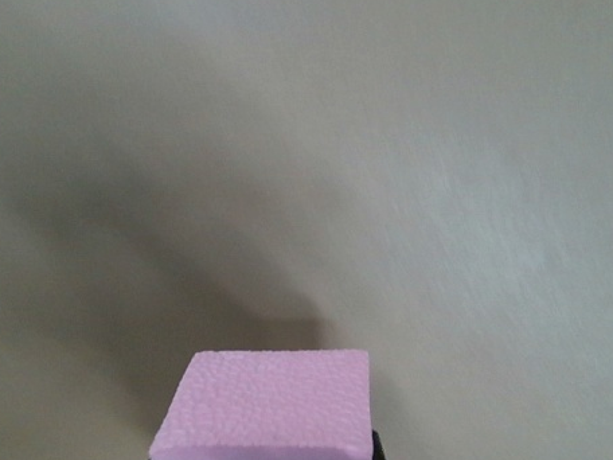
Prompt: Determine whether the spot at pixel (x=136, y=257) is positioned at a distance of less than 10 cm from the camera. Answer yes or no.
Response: No

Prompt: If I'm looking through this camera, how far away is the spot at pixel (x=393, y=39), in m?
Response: 0.205 m

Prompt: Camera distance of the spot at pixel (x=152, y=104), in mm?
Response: 210 mm

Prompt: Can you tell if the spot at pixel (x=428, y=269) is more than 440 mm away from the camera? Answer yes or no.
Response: No

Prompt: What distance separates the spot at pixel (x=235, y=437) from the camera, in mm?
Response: 126 mm

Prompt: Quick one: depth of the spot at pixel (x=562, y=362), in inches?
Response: 8.4 in

